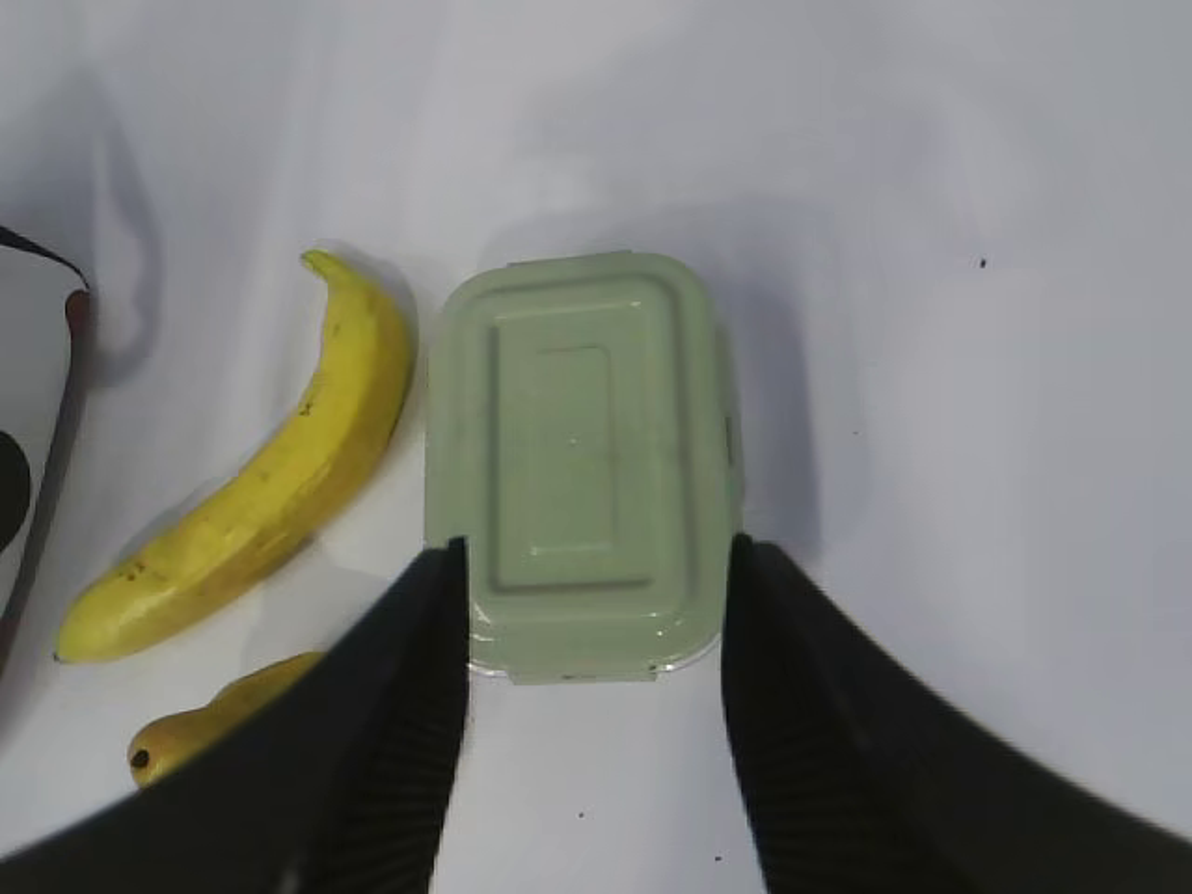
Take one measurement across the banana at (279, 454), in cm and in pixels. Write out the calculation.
Real size ≈ 16.7 cm
Opposite edges: (154, 644), (387, 291)
Size in pixels = √((387 − 154)² + (644 − 291)²) = 423 px
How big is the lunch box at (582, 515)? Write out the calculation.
Real size ≈ 14.5 cm
Opposite edges: (575, 257), (588, 680)
Size in pixels = √((588 − 575)² + (680 − 257)²) = 423 px
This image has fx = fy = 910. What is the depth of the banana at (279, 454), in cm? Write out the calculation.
Distance from the camera = focal length × real size / size in pixels = 910 × 16.7 / 423 = 35.9 cm
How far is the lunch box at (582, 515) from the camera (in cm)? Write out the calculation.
Distance from the camera = focal length × real size / size in pixels = 910 × 14.5 / 423 = 31.2 cm
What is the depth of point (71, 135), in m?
0.47
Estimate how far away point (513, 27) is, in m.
0.44
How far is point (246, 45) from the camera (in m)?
0.47
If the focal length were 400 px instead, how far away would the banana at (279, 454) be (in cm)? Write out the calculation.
Distance from the camera = focal length × real size / size in pixels = 400 × 16.7 / 423 = 15.8 cm
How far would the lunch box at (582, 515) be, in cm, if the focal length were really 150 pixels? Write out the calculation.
Distance from the camera = focal length × real size / size in pixels = 150 × 14.5 / 423 = 5.1 cm
